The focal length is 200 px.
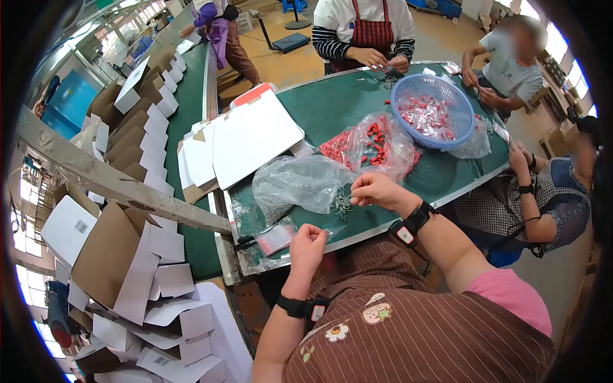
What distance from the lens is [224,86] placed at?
68.65 inches

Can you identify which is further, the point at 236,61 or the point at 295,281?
the point at 236,61

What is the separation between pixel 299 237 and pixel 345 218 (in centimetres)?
16.2

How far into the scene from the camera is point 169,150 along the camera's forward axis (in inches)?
26.28

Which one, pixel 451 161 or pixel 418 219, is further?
pixel 451 161

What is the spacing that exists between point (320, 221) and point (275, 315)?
270 millimetres

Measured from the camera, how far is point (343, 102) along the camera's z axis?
61.2cm

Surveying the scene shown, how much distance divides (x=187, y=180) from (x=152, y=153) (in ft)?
0.672

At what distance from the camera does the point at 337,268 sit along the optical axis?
1.802 feet

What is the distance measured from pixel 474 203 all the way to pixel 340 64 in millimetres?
911

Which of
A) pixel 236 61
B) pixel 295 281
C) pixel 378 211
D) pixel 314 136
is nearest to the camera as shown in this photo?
pixel 295 281

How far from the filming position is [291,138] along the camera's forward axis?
1.764 ft

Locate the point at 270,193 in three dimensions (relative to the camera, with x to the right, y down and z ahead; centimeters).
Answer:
(-9.6, -0.9, 50.7)

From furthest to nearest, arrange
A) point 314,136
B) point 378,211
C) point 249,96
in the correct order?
point 249,96, point 314,136, point 378,211

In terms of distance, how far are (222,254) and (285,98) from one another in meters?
0.571

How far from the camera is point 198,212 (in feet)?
1.342

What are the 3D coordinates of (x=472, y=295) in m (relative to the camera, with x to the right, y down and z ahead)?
(0.203, 0.121, 0.154)

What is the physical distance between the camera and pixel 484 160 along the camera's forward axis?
0.495 meters

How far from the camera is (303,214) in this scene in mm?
524

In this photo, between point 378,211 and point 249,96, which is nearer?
point 378,211

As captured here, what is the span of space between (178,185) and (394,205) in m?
0.690

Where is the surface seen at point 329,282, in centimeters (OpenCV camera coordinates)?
(6.1, 24.0, 51.3)

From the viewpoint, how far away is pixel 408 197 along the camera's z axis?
372mm
